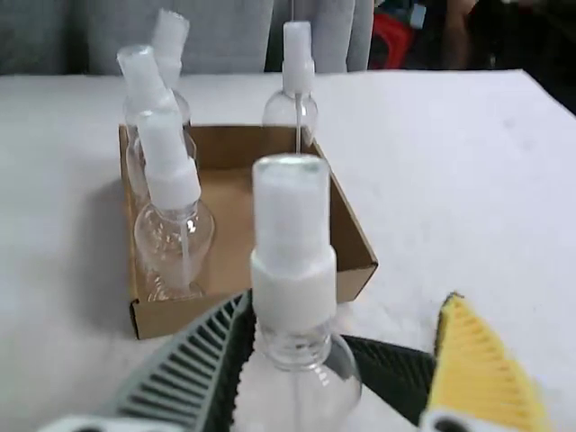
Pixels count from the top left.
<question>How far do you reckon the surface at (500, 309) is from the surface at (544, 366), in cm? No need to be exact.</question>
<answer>They're about 5 centimeters apart.</answer>
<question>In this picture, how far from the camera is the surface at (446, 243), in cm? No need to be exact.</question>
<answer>Maybe 35 centimeters.</answer>
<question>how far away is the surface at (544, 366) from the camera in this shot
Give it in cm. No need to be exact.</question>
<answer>Estimated at 30 centimeters.</answer>
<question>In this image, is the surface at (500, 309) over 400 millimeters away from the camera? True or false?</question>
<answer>False</answer>
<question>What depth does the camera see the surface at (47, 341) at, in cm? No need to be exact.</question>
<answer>The surface at (47, 341) sits about 24 centimeters away.</answer>
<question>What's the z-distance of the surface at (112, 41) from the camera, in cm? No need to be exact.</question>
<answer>39 centimeters.</answer>
